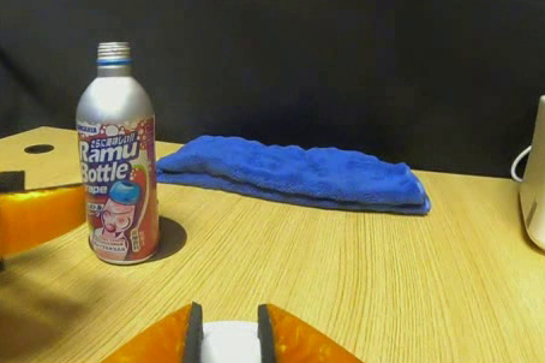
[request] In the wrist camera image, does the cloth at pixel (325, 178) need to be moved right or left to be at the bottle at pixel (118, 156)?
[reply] Left.
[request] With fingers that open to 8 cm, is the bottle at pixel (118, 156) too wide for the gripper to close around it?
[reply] Nope.
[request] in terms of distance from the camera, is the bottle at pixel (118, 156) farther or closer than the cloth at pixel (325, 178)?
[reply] Closer.
